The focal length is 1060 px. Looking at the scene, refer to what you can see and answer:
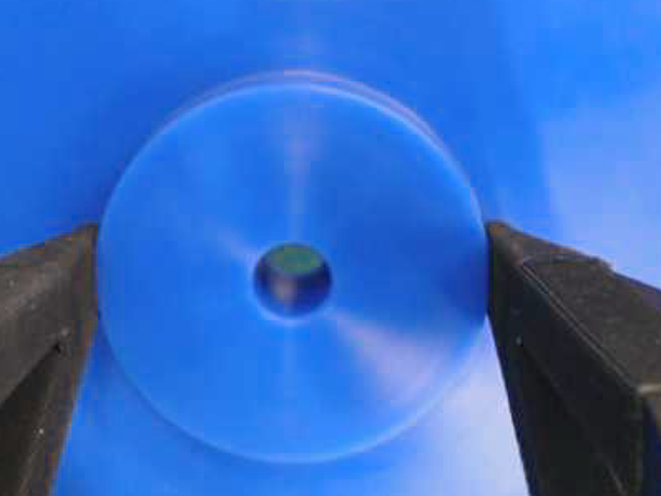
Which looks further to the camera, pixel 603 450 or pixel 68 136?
pixel 68 136

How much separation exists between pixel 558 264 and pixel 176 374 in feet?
0.21

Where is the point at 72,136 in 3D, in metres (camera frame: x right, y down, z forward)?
(-0.043, -0.018, 0.173)

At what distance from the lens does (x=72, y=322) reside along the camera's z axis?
0.488ft

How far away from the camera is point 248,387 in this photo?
0.547ft

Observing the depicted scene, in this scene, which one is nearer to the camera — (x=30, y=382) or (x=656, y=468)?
(x=656, y=468)

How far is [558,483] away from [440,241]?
4.3cm

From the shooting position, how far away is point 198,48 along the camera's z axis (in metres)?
0.17

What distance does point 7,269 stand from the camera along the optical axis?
0.452 ft

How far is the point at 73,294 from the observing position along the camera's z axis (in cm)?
14.9

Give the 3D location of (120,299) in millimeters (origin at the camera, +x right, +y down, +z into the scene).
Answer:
(-32, 8, 163)

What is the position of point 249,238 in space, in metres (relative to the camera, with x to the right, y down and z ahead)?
(-0.012, -0.002, 0.160)

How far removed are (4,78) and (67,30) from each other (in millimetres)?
13

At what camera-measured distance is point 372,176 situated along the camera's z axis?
157 millimetres

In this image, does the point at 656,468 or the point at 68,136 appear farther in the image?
the point at 68,136

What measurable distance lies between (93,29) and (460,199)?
6.5 centimetres

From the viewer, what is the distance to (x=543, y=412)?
0.449 ft

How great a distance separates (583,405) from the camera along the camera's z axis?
0.370ft

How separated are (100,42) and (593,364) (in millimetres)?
99

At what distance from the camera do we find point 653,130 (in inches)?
6.90
